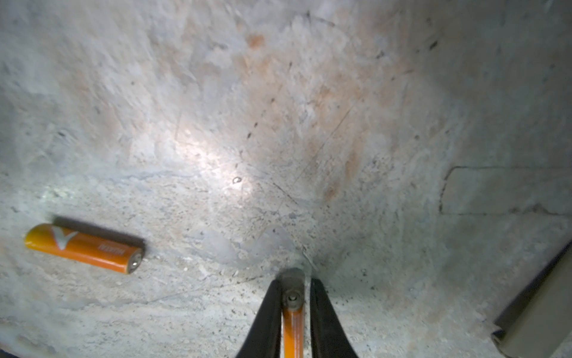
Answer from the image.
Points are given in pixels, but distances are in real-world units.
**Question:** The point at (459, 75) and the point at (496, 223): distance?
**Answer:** 5.7 centimeters

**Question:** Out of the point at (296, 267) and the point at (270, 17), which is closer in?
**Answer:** the point at (270, 17)

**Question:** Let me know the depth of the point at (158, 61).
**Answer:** 6.6 centimeters

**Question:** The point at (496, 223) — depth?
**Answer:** 7.9 centimeters

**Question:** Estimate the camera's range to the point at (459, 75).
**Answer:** 6.3 centimeters

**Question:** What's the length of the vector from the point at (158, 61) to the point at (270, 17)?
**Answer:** 3.9 centimeters

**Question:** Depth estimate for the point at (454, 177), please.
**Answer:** 7.4 centimeters

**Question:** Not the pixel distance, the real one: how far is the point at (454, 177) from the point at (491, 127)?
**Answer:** 1.9 centimeters

